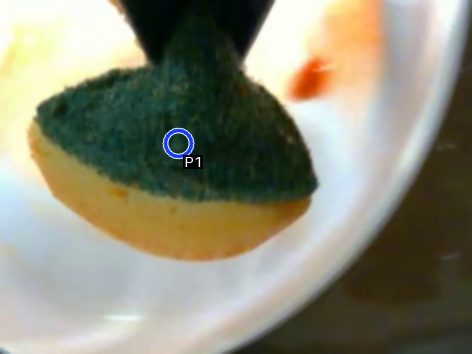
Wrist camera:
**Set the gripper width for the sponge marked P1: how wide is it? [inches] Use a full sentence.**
To fit around the sponge marked P1, the fingers should spread 1.6 inches.

